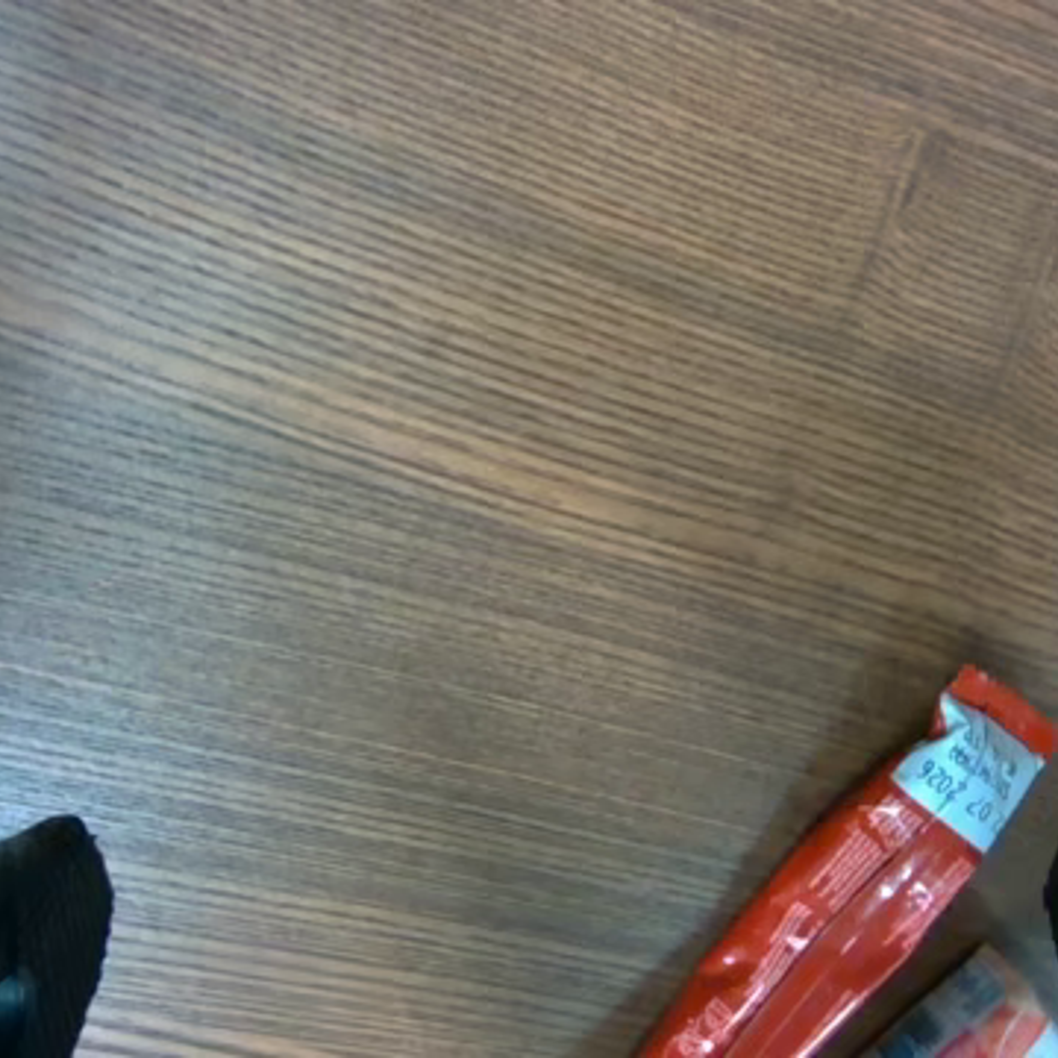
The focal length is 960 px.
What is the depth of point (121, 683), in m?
0.181
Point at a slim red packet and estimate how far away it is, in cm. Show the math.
Location: (827, 930)
Endpoints: (797, 846), (914, 945)
Size in the image = √((914 − 797)² + (945 − 846)²) = 153 px
Real size ≈ 3.1 cm
Distance = focal length × real size ÷ size in the image = 960 × 3.1 ÷ 153 = 19.5 cm
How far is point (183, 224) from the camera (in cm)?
17.2
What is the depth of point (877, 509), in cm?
20.0
